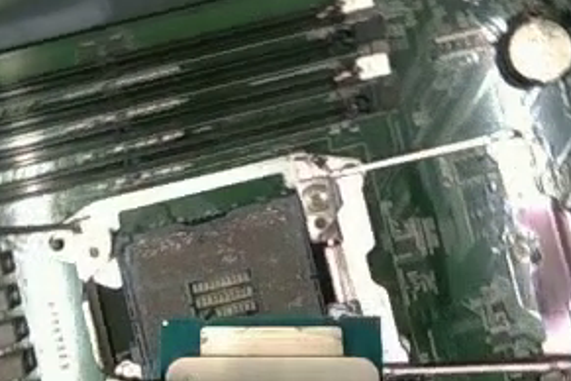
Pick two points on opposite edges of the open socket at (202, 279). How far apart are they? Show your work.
True size ≈ 5.7 cm
Edge pixels: (131, 302), (310, 245)
Size in the image = √((310 − 131)² + (302 − 245)²) = 188 px
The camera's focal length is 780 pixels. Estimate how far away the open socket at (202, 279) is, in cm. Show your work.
Depth = focal length × true size / size in the image = 780 × 5.7 / 188 = 23.6 cm
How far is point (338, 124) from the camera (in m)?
0.244
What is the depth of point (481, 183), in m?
0.242
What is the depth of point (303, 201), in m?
0.237
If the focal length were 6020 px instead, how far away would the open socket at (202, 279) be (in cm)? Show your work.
Depth = focal length × true size / size in the image = 6020 × 5.7 / 188 = 182.5 cm
